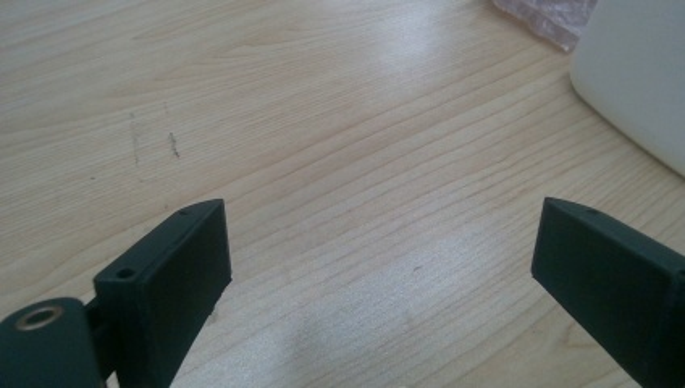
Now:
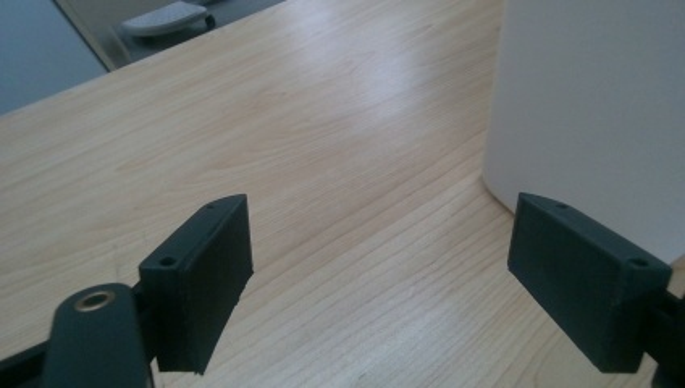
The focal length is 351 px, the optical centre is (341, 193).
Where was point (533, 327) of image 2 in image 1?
hidden
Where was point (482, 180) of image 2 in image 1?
[568, 78]
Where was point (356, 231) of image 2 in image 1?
[413, 121]
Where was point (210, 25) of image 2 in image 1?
out of view
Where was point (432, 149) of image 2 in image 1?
[505, 43]
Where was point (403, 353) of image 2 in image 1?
[466, 248]
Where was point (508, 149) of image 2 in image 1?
[625, 25]
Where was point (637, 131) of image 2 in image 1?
out of view
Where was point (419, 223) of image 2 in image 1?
[488, 118]
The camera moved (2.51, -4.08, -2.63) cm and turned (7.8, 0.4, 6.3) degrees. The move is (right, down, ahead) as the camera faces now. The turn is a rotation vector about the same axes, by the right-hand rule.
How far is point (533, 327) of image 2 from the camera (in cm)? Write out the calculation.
Same point in image 1: hidden, so can't triangulate
Estimated depth ~ 16.8 cm
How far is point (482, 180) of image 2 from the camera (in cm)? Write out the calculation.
Same point in image 1: (568, 78)
Lens distortion: small
Without the rotation = (568, 78) rotated by (-7.8, -0.4, -6.3) degrees = (545, 107)
Disparity in y = 107 - 180 = -73 px
Pixels from centre = 107 - 193 = -86 px
Depth = (focal length * move down - pixels from centre * move ahead) / disparity = (351 * (-4.08) - (-86) * (-2.63)) / (-73) = (-1432.08 - 226.18) / (-73) = -1658.26 / (-73) = 22.7 cm
